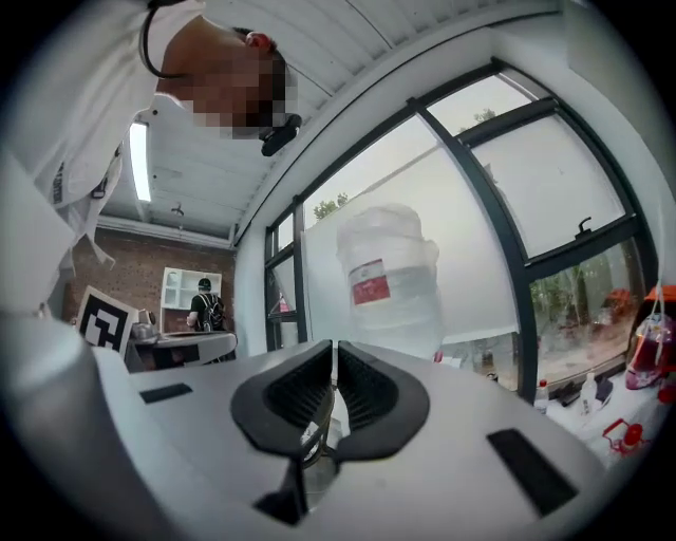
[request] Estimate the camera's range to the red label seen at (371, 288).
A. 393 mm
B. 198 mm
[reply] A
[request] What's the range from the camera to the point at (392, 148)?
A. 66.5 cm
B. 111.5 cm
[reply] B
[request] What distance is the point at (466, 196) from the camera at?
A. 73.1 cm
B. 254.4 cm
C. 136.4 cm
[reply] A
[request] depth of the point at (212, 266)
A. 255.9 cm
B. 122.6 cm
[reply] A
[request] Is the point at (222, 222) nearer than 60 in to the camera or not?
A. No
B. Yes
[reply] A
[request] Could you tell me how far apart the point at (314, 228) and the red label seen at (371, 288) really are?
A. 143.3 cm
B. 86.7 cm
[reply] A
